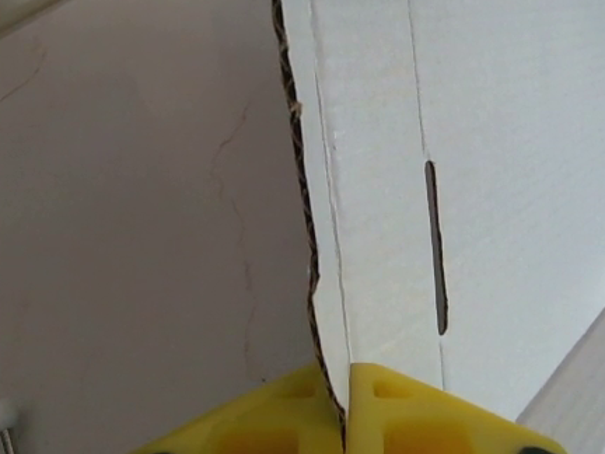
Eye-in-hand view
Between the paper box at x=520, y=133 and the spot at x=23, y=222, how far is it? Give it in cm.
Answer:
28.8cm
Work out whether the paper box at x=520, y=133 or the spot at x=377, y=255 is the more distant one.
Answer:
the paper box at x=520, y=133
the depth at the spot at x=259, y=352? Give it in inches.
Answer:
10.6in
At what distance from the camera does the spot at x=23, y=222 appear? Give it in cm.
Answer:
32.9cm
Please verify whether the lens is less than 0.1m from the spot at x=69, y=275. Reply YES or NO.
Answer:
NO
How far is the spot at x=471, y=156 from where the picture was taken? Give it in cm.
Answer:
12.8cm
